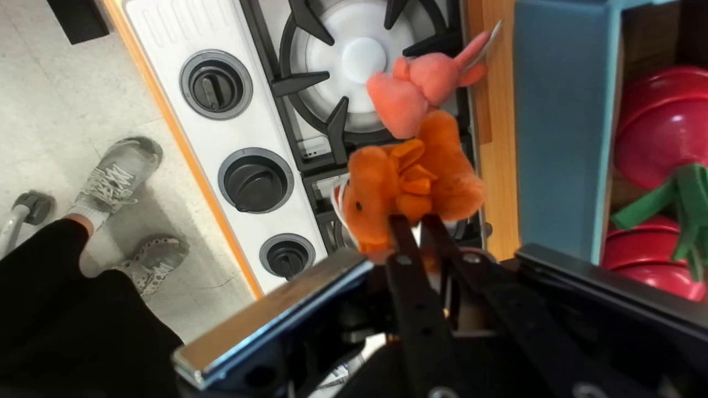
the pink toy at [428, 83] camera distance (mm): 246
sensor-to-burner at [362, 59] distance (mm): 269
pixel [76, 163] distance from lens (mm): 891
est. distance the burner at [362, 59] to the pink toy at [428, 83] (mm): 51
pixel [473, 145] range from camera (mm): 329
farther item, pixel [374, 108] vs pixel [141, 376]: pixel [141, 376]
pixel [76, 163] to pixel [59, 274] straight line (mm): 338
